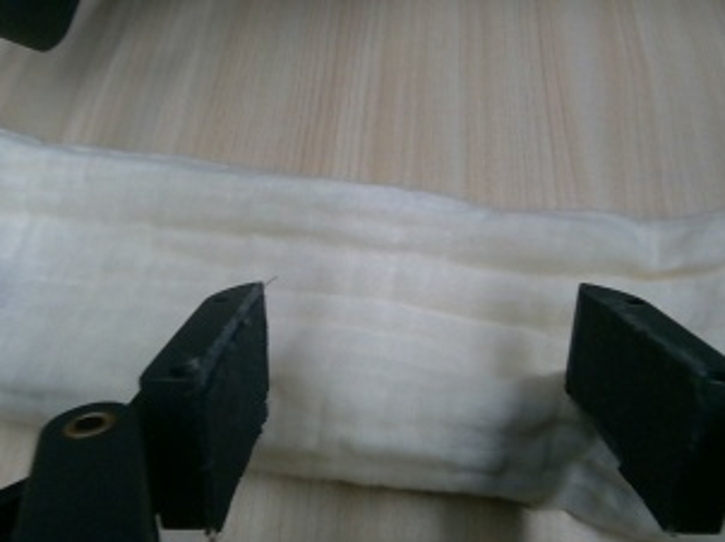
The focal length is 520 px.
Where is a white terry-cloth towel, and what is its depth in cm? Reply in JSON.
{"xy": [51, 250], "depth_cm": 13.5}
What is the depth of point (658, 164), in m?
0.15
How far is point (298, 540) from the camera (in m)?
0.11
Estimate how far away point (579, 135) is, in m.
0.16
